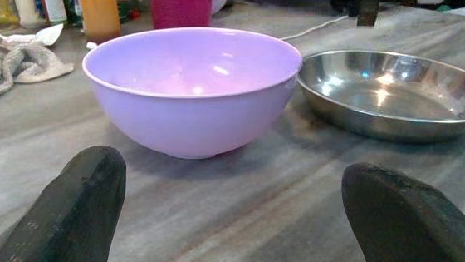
need width of the bowl at [203, 109]
I need it in cm. Number only. Answer: 11.5
